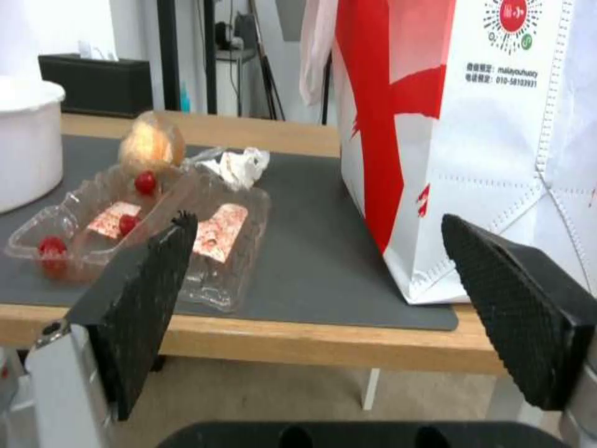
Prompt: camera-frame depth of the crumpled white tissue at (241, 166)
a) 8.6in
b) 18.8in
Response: b

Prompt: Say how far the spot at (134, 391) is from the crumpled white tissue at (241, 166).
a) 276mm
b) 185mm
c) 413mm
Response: c

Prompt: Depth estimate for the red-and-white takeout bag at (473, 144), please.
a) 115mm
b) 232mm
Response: b

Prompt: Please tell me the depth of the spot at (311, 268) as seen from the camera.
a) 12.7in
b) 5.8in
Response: a

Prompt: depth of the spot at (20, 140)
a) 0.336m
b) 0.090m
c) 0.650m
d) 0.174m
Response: a

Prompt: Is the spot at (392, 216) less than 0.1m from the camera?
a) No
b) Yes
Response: a

